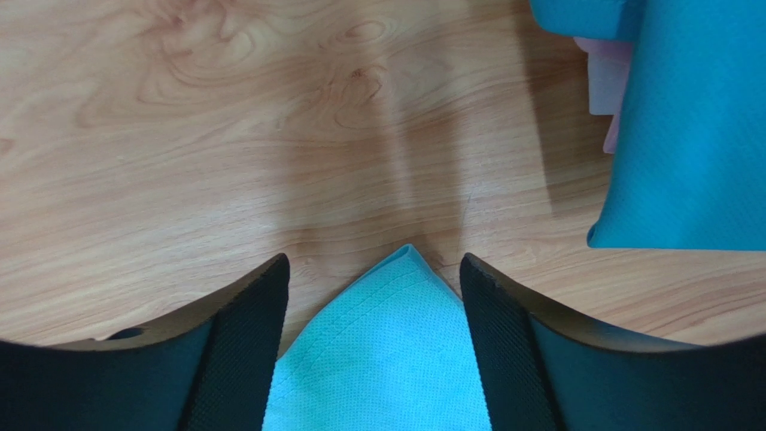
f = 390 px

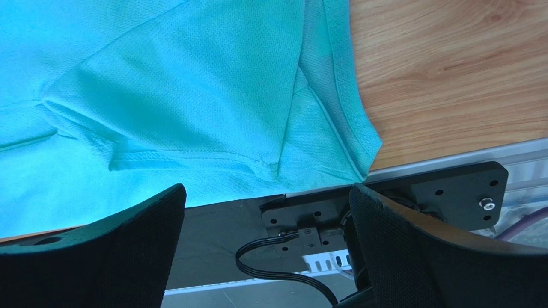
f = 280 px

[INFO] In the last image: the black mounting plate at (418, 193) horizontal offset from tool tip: Right by 12.2cm.
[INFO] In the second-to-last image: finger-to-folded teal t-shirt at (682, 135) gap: 10.1cm.
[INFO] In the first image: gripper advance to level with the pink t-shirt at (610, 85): 3.3cm.
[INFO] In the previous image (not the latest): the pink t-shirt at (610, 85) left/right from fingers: Right by 7.8cm.
